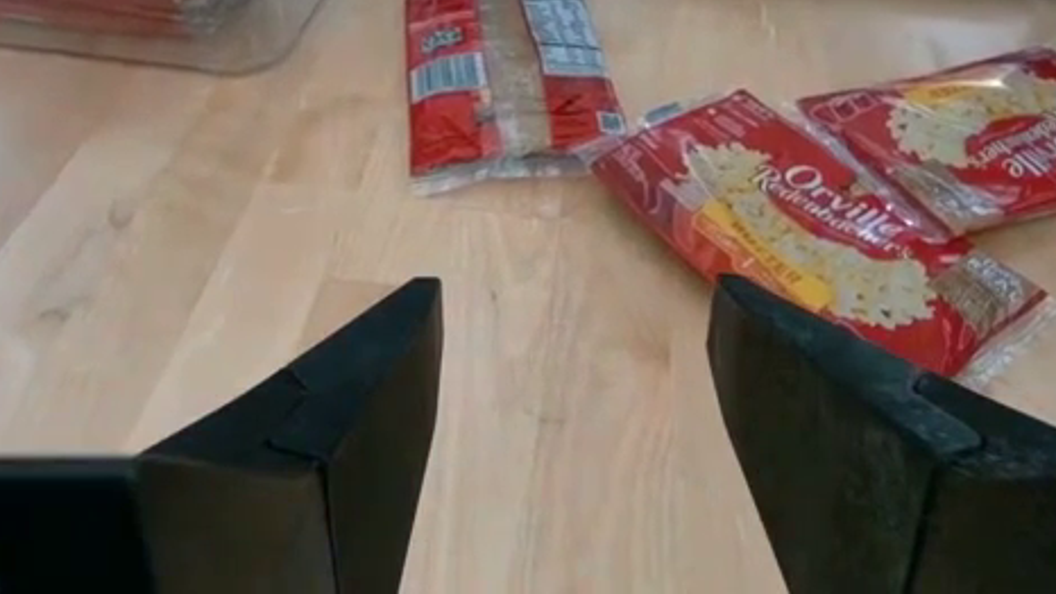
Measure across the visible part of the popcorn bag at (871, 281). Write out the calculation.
Real size ~ 16.7 cm
Opposite edges: (644, 129), (998, 366)
Size in the image = sqrt((998 - 644)**2 + (366 - 129)**2) = 426 px
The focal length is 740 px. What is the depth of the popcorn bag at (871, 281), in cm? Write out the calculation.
Distance = focal length * real size / size in the image = 740 * 16.7 / 426 = 29.0 cm
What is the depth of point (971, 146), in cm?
33.7
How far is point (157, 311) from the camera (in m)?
0.287
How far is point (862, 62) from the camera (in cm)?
40.4
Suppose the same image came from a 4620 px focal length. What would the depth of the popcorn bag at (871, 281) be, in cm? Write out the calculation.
Distance = focal length * real size / size in the image = 4620 * 16.7 / 426 = 181.1 cm
